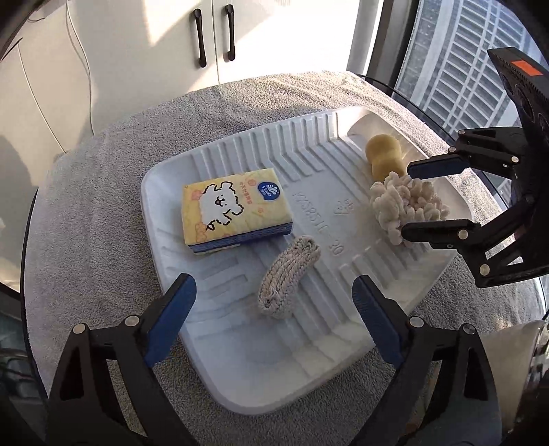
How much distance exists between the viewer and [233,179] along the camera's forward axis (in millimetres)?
156

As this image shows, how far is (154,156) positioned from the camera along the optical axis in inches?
8.28

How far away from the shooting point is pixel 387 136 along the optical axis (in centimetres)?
18.1

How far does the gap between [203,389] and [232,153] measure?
0.19 m

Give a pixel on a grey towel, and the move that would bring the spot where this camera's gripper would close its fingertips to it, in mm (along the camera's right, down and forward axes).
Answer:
[103,240], offset (-159, -14, 21)

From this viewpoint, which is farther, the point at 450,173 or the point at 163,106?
the point at 163,106

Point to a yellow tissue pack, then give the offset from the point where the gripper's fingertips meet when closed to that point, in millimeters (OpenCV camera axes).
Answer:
[237,213], offset (-23, -39, 10)

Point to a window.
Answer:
(463, 69)

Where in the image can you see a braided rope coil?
(290, 276)

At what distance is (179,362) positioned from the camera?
110 mm

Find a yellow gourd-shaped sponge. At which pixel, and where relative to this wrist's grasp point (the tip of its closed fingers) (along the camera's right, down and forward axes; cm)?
(383, 154), offset (10.5, -9.5, 4.4)

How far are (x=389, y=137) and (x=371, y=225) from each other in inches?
3.71

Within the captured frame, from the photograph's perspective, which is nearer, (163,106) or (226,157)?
(226,157)

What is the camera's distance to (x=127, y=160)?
8.13 inches

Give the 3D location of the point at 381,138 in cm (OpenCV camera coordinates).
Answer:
(10.8, -8.1, 18.1)

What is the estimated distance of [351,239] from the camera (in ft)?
0.54

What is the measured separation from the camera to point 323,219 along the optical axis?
17.3cm

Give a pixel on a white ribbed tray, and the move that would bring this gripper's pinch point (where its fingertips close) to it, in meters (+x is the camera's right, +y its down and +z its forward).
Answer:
(309, 165), offset (0.037, -0.089, 0.074)

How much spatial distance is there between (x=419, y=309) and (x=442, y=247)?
0.188ft

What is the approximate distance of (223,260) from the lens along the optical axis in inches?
5.94

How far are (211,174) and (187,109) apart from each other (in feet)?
0.52

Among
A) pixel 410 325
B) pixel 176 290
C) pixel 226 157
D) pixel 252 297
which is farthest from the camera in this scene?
pixel 226 157

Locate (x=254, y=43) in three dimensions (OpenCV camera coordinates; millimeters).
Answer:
(-38, -370, 332)
